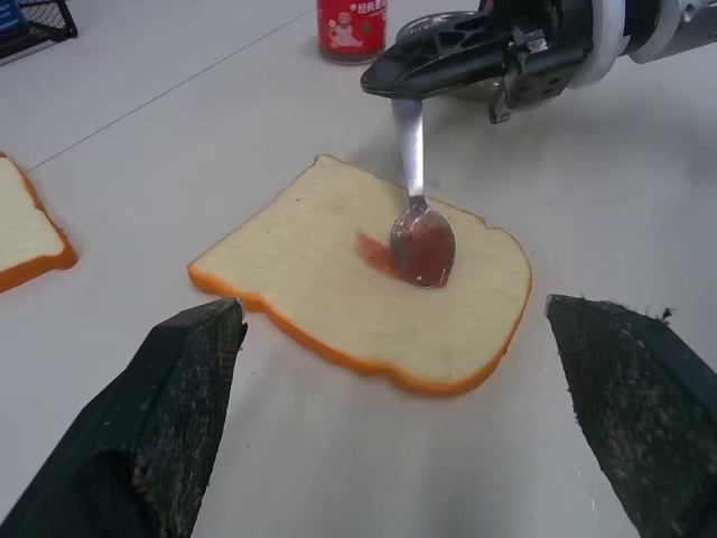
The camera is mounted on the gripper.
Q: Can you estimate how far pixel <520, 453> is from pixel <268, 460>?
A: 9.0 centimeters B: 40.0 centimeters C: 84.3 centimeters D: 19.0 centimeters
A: A
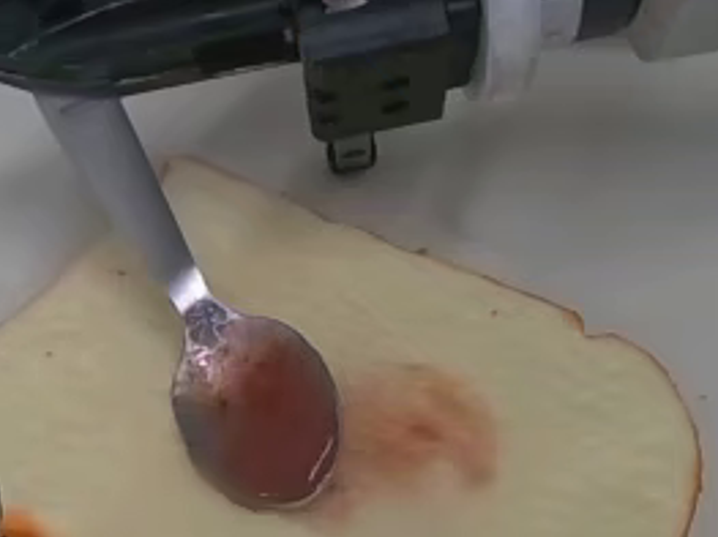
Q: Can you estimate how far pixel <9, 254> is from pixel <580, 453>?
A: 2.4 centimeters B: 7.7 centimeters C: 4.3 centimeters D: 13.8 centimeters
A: D
